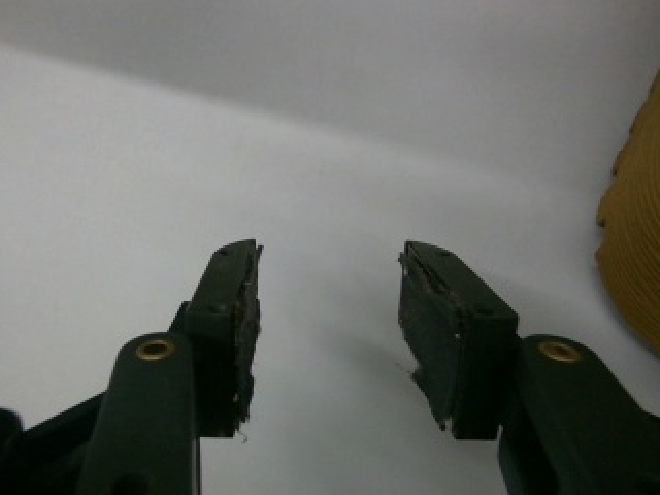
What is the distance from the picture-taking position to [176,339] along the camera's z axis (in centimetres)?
7.0

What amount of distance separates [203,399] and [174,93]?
154 mm

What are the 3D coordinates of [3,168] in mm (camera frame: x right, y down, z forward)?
(-146, -36, 187)

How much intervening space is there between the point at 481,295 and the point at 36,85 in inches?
8.93

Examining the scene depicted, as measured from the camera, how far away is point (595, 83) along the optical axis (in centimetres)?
16.2

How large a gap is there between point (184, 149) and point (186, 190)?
0.065 ft

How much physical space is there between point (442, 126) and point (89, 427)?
0.470 feet

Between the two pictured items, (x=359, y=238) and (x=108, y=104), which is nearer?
(x=359, y=238)

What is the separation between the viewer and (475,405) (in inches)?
3.01

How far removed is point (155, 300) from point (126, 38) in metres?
0.136

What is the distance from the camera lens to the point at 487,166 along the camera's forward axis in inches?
6.11

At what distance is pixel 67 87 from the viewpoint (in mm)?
200

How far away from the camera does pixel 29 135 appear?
192mm

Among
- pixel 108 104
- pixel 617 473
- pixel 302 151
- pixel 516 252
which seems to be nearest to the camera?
pixel 617 473

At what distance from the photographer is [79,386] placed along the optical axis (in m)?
0.144

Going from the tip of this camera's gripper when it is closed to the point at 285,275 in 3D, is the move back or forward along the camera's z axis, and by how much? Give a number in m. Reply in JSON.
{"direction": "forward", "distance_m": 0.037}

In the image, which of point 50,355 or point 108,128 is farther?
point 108,128

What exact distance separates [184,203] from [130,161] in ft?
0.113

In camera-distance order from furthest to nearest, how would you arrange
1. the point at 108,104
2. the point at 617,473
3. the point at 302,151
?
1. the point at 108,104
2. the point at 302,151
3. the point at 617,473

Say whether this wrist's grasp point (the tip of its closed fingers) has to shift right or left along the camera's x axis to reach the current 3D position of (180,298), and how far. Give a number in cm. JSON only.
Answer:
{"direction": "left", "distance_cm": 5.1}

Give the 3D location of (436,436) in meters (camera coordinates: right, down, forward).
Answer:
(0.029, 0.052, 0.126)

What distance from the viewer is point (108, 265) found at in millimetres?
161

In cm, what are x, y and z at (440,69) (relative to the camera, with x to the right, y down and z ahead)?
(4.1, -6.7, 17.3)

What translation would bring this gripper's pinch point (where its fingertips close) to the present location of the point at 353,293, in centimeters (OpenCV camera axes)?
(0.9, 0.8, 3.2)

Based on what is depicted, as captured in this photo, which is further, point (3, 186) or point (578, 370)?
point (3, 186)

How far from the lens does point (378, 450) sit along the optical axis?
4.98 inches

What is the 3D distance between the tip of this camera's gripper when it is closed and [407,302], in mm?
23
